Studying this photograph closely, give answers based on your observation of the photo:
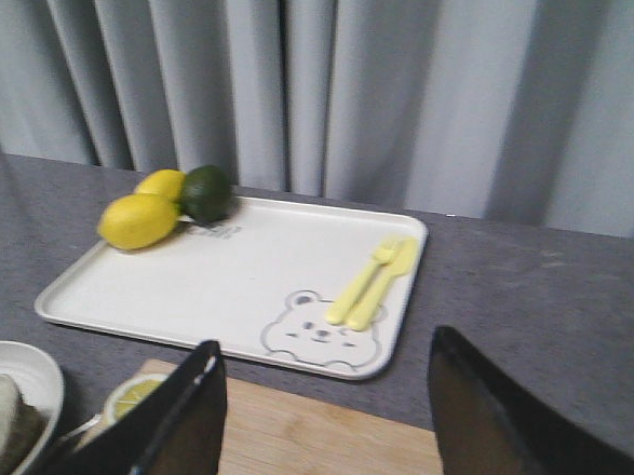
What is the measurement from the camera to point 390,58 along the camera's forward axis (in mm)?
630

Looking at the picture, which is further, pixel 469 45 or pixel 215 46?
pixel 215 46

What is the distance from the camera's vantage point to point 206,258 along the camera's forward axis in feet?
2.037

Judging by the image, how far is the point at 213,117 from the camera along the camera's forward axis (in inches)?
30.01

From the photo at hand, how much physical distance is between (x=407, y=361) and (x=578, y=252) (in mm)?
263

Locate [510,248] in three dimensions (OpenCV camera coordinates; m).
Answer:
(0.223, 0.013, 0.614)

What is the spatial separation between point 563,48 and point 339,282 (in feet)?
1.132

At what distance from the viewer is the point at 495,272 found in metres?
0.580

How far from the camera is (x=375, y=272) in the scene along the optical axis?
57.8 cm

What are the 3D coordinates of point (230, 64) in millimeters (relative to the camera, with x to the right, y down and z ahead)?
(-111, -223, 684)

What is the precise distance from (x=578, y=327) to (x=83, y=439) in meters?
0.443

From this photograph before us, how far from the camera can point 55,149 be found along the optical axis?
0.861 meters

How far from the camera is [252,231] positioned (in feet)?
2.177

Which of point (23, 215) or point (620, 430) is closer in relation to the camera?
point (620, 430)

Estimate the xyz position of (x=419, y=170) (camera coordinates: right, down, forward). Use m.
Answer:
(0.138, -0.091, 0.713)

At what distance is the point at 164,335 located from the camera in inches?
20.22

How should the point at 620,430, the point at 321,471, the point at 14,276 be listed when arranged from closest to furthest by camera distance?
the point at 321,471, the point at 620,430, the point at 14,276

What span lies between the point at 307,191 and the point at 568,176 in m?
0.334

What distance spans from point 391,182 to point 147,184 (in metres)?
0.324

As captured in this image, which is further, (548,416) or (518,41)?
(518,41)

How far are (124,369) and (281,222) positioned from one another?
0.267 meters

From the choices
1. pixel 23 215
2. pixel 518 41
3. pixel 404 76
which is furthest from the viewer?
pixel 23 215

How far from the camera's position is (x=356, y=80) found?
0.633 m
